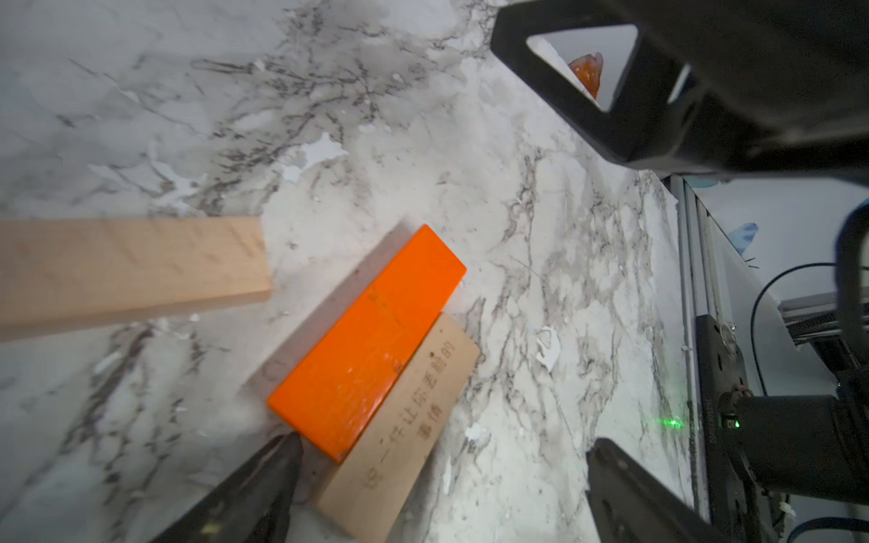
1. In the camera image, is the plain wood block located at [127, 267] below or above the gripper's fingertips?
above
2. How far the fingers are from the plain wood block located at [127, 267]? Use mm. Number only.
100
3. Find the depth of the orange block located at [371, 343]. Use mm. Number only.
112
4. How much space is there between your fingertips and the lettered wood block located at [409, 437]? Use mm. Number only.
18
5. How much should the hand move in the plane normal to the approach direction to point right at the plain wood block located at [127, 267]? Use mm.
85 left, 53 up
